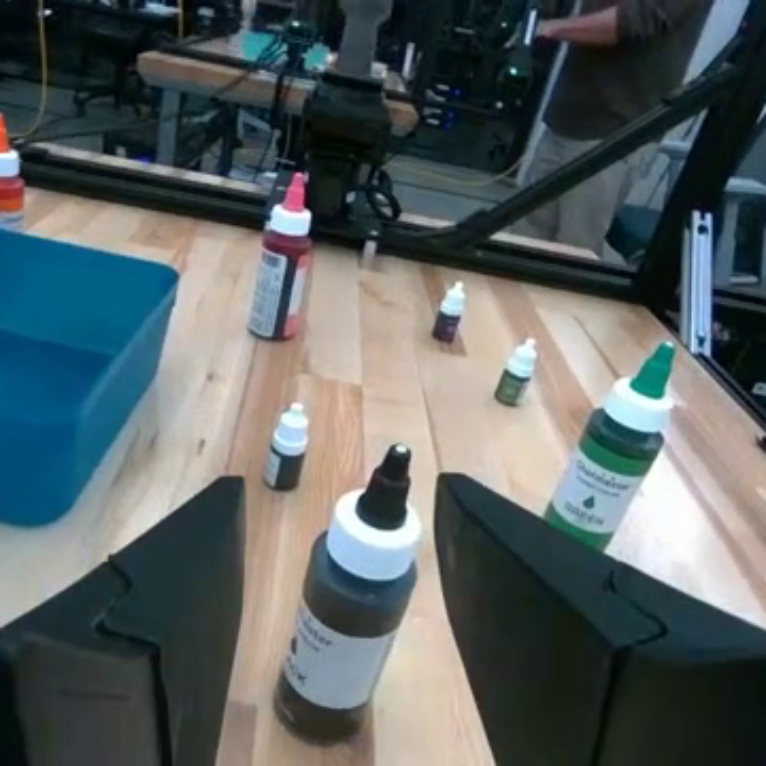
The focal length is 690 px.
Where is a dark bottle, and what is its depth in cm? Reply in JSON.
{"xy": [356, 607], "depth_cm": 21.3}
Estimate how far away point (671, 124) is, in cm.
65.6
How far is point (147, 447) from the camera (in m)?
0.380
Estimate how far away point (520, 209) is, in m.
0.713
